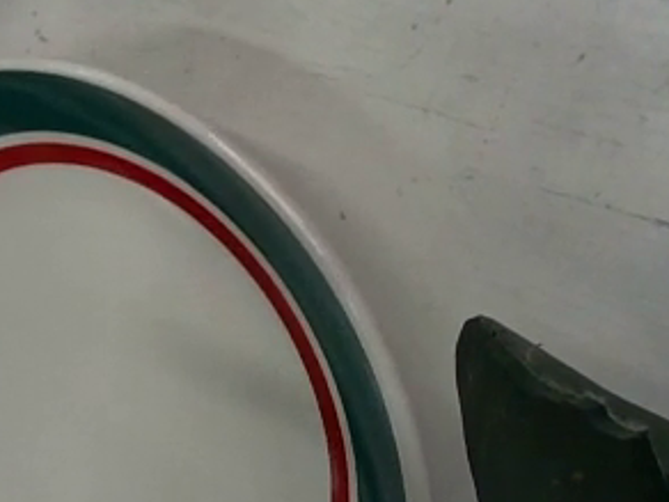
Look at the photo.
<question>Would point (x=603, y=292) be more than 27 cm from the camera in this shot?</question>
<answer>no</answer>
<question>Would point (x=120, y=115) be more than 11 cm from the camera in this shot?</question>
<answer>yes</answer>
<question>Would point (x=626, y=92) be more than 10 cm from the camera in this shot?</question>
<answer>yes</answer>
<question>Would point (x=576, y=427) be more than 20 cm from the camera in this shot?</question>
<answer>no</answer>
